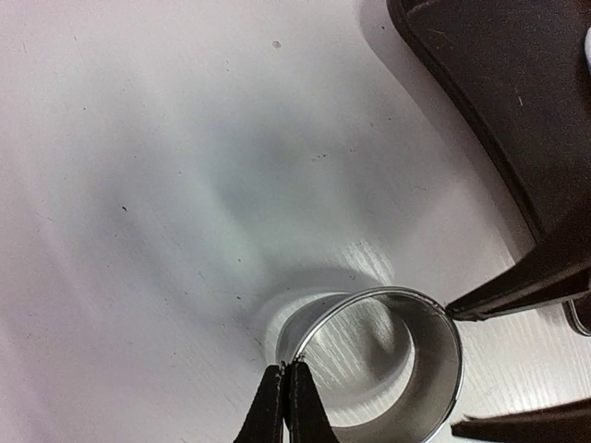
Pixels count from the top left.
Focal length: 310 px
(1) Which one is more in the foreground, the spot at pixel (521, 289) or the white worktop located at (139, 185)?
Solution: the spot at pixel (521, 289)
(2) Under 8 centimeters from the camera, the black tray located at (499, 93)? Write 1 for yes and 0 for no.
Solution: 0
(3) How far is the white worktop located at (139, 185) from the black tray located at (499, 93) in cm?
Solution: 19.8 centimeters
